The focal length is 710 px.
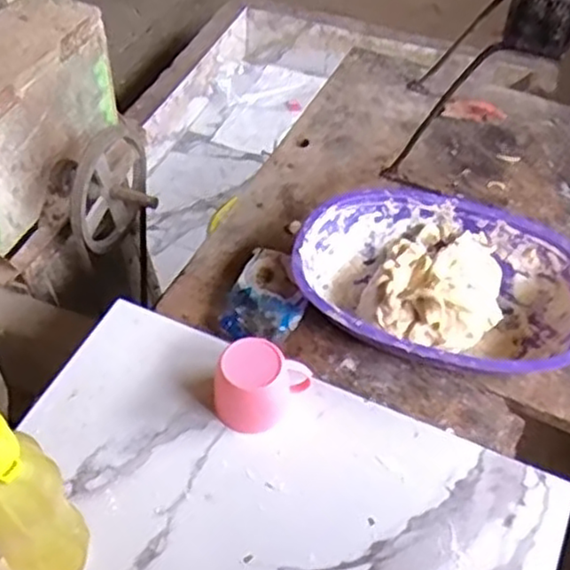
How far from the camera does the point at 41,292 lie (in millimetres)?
1071

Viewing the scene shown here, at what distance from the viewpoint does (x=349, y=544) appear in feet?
2.007

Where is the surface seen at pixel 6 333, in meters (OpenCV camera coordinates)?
(-0.415, 0.072, 1.033)

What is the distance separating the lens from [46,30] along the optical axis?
40.73 inches

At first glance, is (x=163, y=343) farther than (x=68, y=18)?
No

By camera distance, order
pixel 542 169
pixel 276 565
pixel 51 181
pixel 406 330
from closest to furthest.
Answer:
pixel 276 565 → pixel 406 330 → pixel 542 169 → pixel 51 181

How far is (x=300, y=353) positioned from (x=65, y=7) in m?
0.690

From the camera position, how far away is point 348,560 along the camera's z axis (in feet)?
1.974

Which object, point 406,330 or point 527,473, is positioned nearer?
point 527,473

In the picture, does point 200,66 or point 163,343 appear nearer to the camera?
point 163,343

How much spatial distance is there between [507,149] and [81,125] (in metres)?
0.649

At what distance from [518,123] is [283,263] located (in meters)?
0.460

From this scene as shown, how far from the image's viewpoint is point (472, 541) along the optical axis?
0.619m

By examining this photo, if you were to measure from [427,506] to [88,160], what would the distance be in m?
0.682

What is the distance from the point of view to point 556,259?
2.589 ft

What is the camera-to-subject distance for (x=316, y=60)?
248.5 centimetres

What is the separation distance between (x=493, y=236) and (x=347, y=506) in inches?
14.11

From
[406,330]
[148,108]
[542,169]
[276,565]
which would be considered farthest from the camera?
[148,108]

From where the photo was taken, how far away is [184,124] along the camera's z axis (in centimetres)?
229.8

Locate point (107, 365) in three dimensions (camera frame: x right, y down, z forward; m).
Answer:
(-0.184, 0.084, 0.723)

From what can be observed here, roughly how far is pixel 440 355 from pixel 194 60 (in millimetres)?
1843

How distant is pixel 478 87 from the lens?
105.2 cm

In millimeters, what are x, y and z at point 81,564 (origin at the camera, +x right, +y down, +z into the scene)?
(-166, 229, 562)
